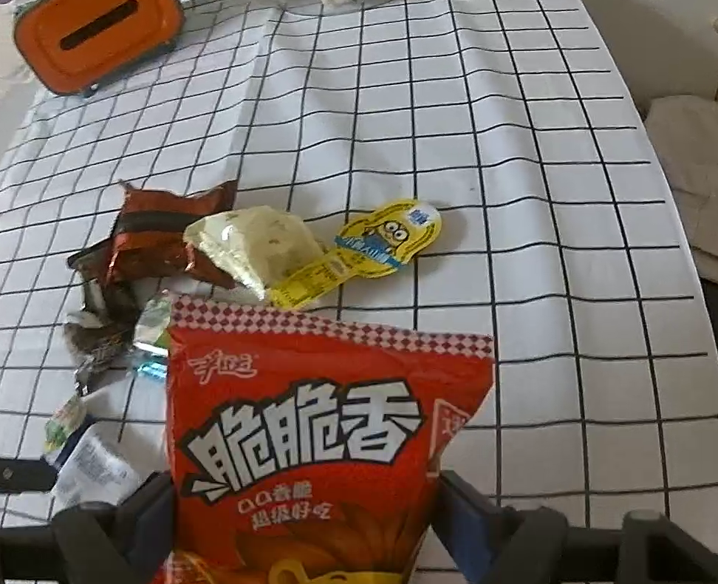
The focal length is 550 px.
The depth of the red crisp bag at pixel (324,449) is 11.7 centimetres.
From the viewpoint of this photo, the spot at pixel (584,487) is 25.2 centimetres away.
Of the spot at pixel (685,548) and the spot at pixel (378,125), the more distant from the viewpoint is the spot at pixel (378,125).
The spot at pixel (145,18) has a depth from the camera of 53.9 centimetres.
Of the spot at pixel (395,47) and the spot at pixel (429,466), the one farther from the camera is the spot at pixel (395,47).
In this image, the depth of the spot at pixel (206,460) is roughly 11.6 centimetres.
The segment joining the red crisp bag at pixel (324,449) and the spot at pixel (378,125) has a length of 35.7 centimetres.
